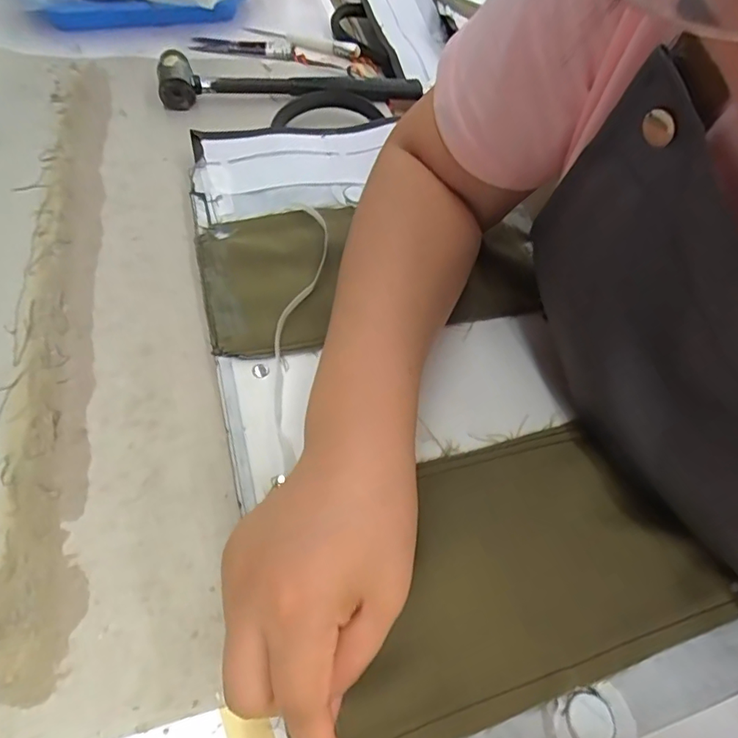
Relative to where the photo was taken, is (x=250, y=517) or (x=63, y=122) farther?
(x=63, y=122)

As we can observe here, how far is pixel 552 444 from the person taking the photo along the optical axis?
300 mm

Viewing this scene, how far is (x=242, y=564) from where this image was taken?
194 millimetres

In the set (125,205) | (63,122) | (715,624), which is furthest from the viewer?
(63,122)

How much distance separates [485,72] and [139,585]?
305mm

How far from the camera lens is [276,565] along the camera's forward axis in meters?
0.18

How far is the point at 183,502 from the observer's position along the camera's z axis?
26.3 cm

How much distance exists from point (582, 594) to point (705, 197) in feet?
0.61

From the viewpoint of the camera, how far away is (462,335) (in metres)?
0.34

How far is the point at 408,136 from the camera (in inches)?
12.53

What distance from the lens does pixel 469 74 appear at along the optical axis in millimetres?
270

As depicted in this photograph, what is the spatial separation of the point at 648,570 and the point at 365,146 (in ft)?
1.21

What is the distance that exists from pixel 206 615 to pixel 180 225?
0.27m

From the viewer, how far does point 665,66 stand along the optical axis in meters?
0.19

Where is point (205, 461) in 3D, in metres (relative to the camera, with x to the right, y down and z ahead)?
(-0.089, 0.050, 0.277)

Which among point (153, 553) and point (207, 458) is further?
point (207, 458)

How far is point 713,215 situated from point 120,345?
12.19 inches

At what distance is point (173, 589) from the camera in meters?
0.24

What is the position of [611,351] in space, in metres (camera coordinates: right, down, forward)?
(0.121, -0.009, 0.253)

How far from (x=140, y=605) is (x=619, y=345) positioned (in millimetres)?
258

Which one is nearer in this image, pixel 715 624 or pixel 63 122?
pixel 715 624

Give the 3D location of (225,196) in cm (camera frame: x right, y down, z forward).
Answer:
(-10.8, -12.9, 38.2)

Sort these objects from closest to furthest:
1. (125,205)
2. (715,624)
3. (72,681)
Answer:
(72,681) < (715,624) < (125,205)
